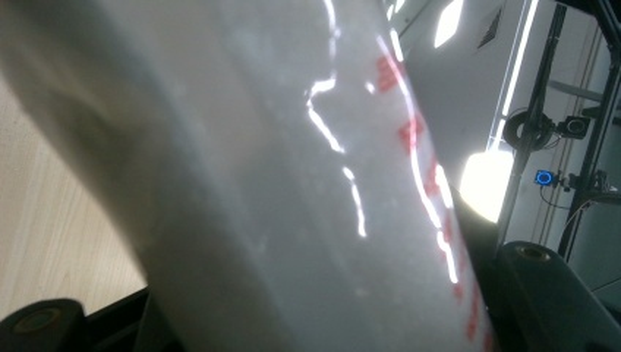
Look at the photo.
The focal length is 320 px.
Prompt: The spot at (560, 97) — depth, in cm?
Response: Roughly 193.5 cm from the viewpoint.

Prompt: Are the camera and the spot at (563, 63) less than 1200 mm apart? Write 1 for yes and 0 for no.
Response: 0

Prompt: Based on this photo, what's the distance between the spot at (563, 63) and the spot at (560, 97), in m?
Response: approx 0.213 m

